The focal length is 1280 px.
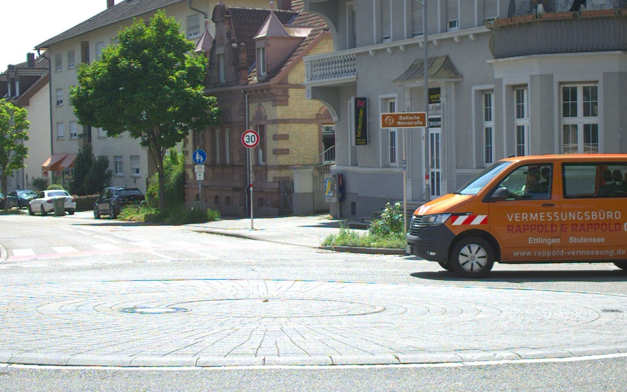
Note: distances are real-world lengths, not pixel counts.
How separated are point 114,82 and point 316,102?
8.83 metres

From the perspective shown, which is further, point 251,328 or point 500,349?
point 251,328

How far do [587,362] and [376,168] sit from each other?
33.0m

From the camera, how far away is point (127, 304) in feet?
47.9

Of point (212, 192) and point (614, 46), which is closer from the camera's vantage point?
point (614, 46)

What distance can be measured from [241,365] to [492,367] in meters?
1.83

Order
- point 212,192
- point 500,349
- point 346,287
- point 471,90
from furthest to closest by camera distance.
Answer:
point 212,192
point 471,90
point 346,287
point 500,349

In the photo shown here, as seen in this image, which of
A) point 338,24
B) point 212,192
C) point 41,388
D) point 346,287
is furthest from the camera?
point 212,192

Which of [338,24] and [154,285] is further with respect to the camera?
[338,24]

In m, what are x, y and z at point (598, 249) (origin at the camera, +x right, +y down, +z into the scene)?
(4.44, 0.82, 20.06)

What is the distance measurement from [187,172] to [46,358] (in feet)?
176

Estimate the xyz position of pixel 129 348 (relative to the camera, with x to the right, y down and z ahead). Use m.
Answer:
(-1.48, 1.22, 10.27)

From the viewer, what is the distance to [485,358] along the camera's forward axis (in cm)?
967

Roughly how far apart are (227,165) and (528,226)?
38892mm

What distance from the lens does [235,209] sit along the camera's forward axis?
57726 mm

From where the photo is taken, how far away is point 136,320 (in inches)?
504

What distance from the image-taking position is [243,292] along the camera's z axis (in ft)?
53.8

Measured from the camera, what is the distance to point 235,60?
191 ft

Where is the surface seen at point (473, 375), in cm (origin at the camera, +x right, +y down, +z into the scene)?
(112, 125, 898)

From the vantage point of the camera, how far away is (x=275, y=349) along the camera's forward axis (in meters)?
10.1

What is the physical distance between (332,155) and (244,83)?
5835 mm

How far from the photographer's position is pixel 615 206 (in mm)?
20098

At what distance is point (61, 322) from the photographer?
12.5 meters
